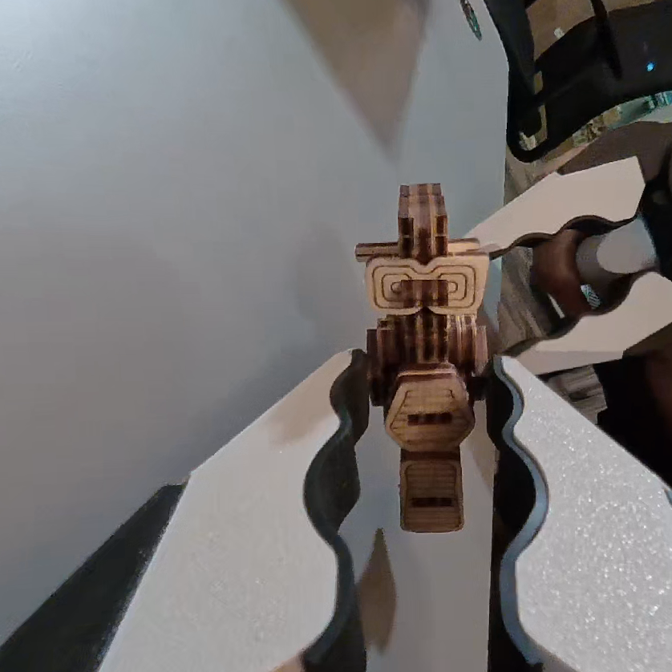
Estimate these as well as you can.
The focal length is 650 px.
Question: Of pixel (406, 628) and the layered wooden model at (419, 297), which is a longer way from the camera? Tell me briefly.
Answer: Pixel (406, 628) is more distant.

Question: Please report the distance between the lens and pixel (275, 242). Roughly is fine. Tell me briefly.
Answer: Close to 187 millimeters.

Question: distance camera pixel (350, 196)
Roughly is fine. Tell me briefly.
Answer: 235 millimeters from the camera.

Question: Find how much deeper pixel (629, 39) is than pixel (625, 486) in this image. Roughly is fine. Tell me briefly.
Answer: Looks like 1718 millimeters.

